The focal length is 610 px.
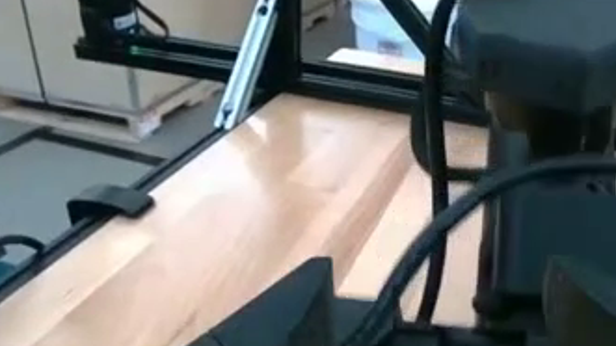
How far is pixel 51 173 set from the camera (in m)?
2.189

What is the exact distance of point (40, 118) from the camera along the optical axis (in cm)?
260.7

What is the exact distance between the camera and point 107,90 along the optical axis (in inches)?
95.91

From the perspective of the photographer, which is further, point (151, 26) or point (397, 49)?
point (397, 49)

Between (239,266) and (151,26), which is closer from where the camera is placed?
(239,266)

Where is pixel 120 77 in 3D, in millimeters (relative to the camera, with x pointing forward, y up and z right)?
(2378, 362, -699)

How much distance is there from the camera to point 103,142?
2.402 m

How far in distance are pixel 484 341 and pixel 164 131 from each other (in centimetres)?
237.3

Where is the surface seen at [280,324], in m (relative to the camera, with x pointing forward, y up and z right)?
(0.077, -0.019, -0.003)

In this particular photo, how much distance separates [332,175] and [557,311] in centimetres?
42.7

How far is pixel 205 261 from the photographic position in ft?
1.371

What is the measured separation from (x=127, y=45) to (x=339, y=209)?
0.418 metres

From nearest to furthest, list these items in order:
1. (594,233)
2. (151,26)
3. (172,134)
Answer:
1. (594,233)
2. (151,26)
3. (172,134)

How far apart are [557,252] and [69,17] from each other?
8.013 feet

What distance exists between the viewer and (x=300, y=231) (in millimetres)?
448

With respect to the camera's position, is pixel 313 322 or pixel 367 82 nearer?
pixel 313 322

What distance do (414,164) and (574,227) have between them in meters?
0.372

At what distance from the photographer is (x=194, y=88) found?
2715 millimetres

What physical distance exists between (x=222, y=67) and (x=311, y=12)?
296.3cm

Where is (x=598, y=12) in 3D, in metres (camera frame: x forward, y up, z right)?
(0.179, 0.051, 0.091)

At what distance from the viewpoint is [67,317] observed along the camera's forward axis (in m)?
0.371

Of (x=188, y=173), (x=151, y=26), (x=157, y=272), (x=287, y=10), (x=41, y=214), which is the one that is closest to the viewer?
(x=157, y=272)

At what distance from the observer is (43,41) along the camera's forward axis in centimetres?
243.4
